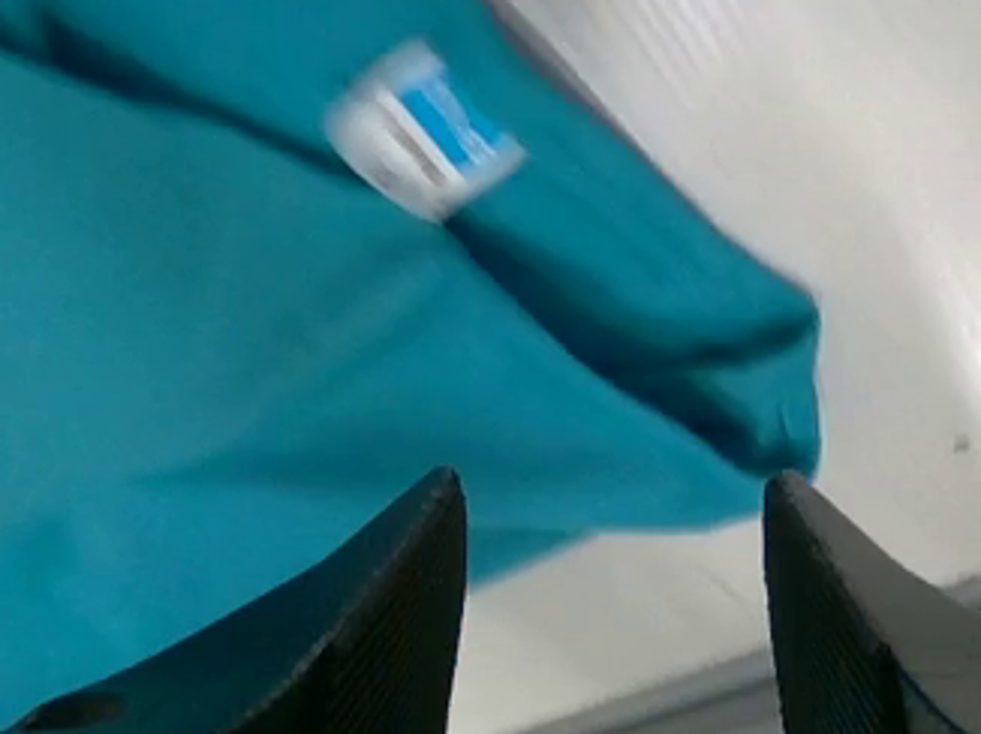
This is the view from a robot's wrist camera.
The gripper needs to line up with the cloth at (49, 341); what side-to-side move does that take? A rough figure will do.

Laterally, the cloth lies away from the gripper tips by 12 centimeters left.

